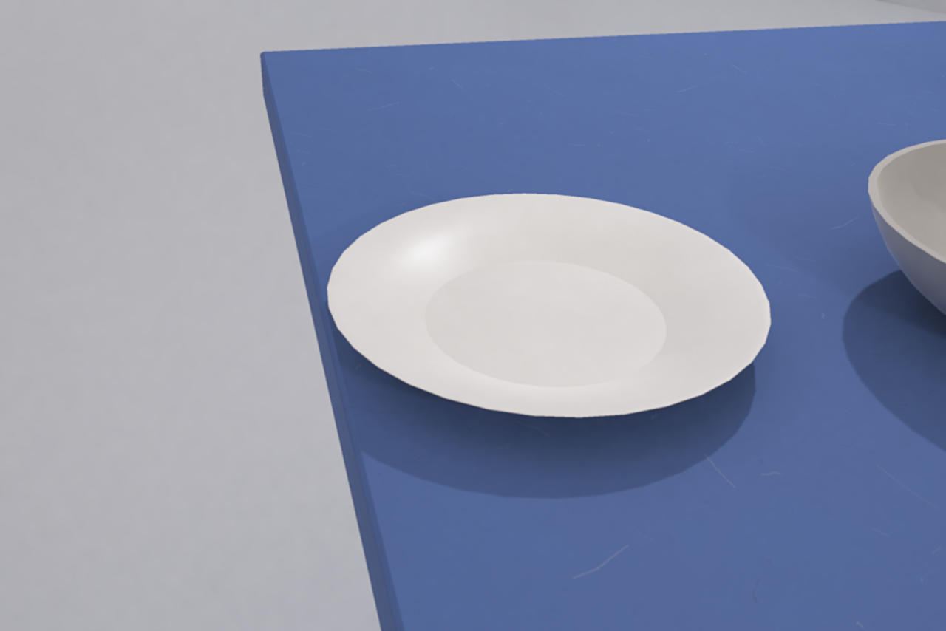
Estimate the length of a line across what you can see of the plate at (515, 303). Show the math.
Actual size ≈ 15.1 cm
Endpoints: (328, 297), (769, 313)
Size in the image = sqrt((769 - 328)^2 + (313 - 297)^2) = 441 px
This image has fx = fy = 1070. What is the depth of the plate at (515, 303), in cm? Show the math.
Distance = focal length * actual size / size in the image = 1070 * 15.1 / 441 = 36.6 cm
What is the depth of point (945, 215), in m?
0.44
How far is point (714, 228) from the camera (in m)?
0.46
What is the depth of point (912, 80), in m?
0.64
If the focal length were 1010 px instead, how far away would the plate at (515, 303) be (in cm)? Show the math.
Distance = focal length * actual size / size in the image = 1010 * 15.1 / 441 = 34.6 cm
